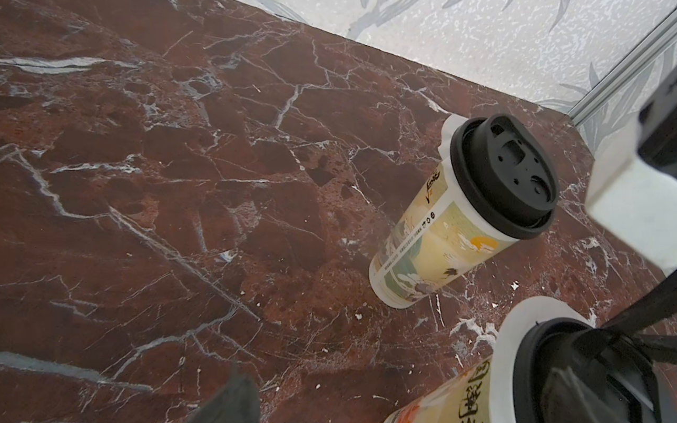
In this image, the depth of the black lid at (504, 176) is roughly 20.5cm.
Of pixel (148, 253) and pixel (158, 4), the one with the larger depth is pixel (158, 4).
Of pixel (196, 137) and pixel (202, 268), the more distant from the viewpoint is pixel (196, 137).
Pixel (317, 351) is at a depth of 30.5cm.
Seen from the camera, pixel (205, 200) lies at a depth of 34.0cm.
Pixel (110, 12) lies at roughly 41.4cm from the camera.
